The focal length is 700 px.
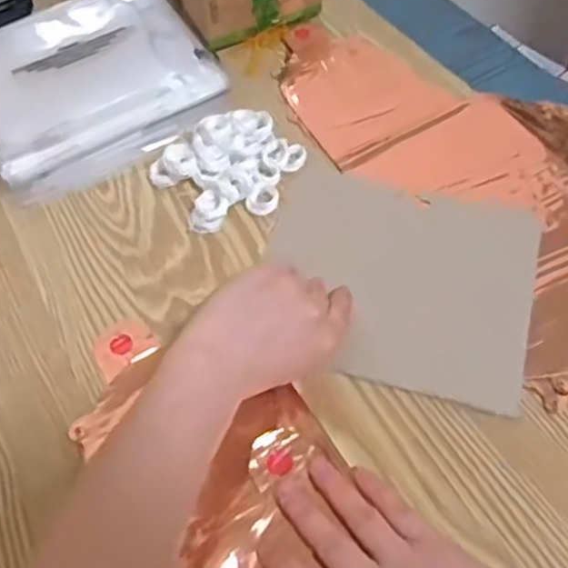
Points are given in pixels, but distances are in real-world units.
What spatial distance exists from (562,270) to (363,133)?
0.197 metres

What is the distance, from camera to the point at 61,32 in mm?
678

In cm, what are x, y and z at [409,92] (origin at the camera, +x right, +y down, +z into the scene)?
(11.4, -17.5, 60.9)

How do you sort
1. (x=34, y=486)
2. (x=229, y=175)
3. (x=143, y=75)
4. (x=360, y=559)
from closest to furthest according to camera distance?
(x=360, y=559) < (x=34, y=486) < (x=229, y=175) < (x=143, y=75)

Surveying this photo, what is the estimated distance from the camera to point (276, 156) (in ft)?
1.855

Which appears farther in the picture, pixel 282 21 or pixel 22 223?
pixel 282 21

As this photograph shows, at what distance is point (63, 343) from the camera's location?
0.501 m

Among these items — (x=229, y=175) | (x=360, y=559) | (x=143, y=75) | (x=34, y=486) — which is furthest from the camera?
(x=143, y=75)

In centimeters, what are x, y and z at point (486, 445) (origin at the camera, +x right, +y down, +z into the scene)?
(12.2, 9.3, 43.8)

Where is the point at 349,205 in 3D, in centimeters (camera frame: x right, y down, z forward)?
(5.2, -6.4, 54.4)

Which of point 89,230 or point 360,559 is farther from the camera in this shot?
point 89,230

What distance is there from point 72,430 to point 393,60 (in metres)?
0.421

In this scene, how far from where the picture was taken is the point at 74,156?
59.8cm

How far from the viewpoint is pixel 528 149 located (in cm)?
56.1

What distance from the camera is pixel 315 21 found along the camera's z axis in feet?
2.212

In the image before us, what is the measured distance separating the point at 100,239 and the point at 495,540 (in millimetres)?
341

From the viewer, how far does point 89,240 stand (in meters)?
0.549

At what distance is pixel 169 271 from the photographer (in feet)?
1.729

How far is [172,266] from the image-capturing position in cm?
52.9

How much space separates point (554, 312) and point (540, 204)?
9.4cm

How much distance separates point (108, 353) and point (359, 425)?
17.7 centimetres

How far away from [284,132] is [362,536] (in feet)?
1.082
